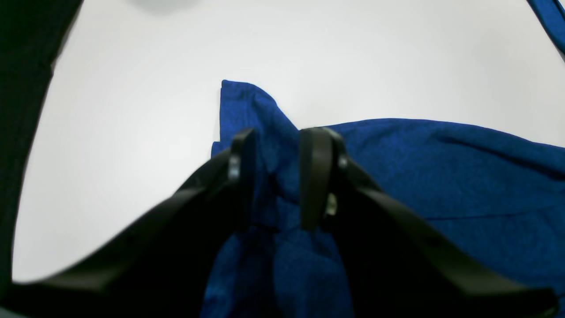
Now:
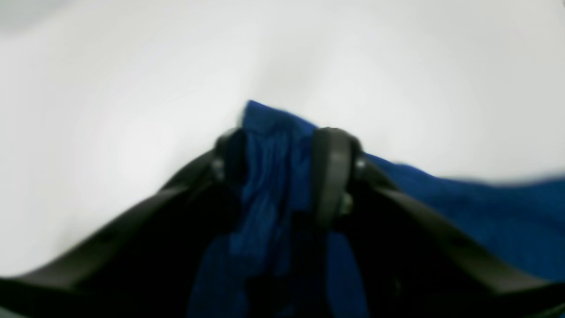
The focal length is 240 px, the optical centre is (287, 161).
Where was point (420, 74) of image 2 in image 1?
[410, 68]
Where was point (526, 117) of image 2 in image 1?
[491, 107]
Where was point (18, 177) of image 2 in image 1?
[159, 92]
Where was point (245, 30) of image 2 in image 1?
[296, 29]
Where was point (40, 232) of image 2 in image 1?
[166, 123]
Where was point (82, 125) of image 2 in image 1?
[197, 70]
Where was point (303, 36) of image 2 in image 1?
[332, 37]
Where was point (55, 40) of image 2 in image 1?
[188, 24]
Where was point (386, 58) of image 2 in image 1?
[387, 56]
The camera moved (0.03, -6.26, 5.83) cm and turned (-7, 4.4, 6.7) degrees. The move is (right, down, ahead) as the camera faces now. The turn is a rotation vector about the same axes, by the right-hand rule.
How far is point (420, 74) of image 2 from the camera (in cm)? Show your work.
Same point in image 1: (410, 68)
Lens distortion: small
Corrected for the turn = (410, 68) rotated by (7, -4.4, -6.7) degrees = (381, 23)
Parallax in y = 23 - 74 = -51 px
Pixels from centre = 23 - 161 = -138 px
Depth = (focal length * move down - pixels from centre * move ahead) / parallax = (240 * (-6.26) - (-138) * 5.83) / (-51) = (-1502.4 - (-804.54)) / (-51) = -697.86 / (-51) = 13.7 cm
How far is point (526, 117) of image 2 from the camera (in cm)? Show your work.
Same point in image 1: (491, 107)
Lens distortion: small
Corrected for the turn = (491, 107) rotated by (7, -4.4, -6.7) degrees = (459, 57)
Parallax in x = 459 - 526 = -67 px
Pixels from centre = 459 - 287 = 172 px
Depth = (focal length * move right - pixels from centre * move ahead) / parallax = (240 * 0.03 - 172 * 5.83) / (-67) = (7.2 - 1002.76) / (-67) = -995.56 / (-67) = 14.9 cm
